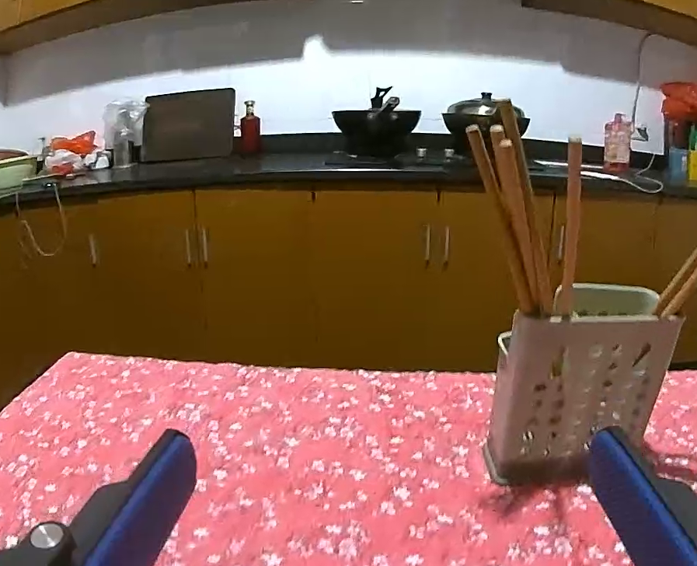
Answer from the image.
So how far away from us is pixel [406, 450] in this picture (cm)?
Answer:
Measured from the camera, pixel [406, 450] is 38.6 cm away.
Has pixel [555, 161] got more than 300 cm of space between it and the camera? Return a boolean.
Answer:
false
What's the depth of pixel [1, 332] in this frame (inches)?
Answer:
Pixel [1, 332] sits 55.4 in from the camera.
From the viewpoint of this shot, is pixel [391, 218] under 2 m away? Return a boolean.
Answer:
true
